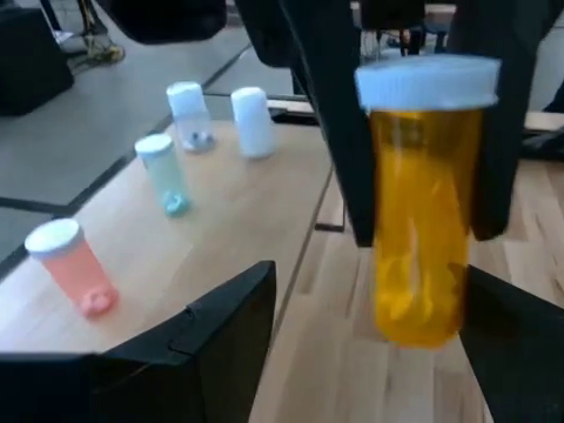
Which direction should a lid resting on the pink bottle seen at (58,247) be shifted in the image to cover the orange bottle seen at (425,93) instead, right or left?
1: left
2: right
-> 2
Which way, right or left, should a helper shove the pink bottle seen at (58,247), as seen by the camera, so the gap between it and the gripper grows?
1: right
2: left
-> 2
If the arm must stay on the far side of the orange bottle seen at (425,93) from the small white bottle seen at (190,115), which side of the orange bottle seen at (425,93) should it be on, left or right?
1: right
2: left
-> 1
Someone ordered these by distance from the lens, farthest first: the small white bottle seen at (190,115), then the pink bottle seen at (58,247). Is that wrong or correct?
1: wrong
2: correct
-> 2
